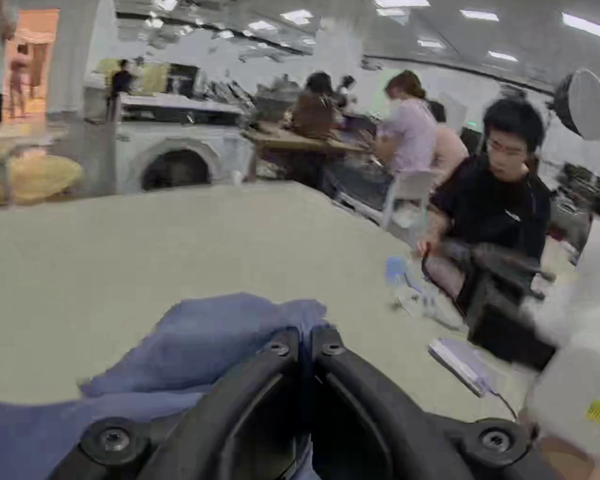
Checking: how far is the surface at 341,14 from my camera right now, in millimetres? 4935 millimetres
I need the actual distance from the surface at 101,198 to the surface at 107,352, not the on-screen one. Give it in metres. 0.611 metres
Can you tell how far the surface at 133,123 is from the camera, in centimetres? 89.0 centimetres
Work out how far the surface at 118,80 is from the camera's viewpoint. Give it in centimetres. 377.6 centimetres
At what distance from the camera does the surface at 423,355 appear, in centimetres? 46.6 centimetres
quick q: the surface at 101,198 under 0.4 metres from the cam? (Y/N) N
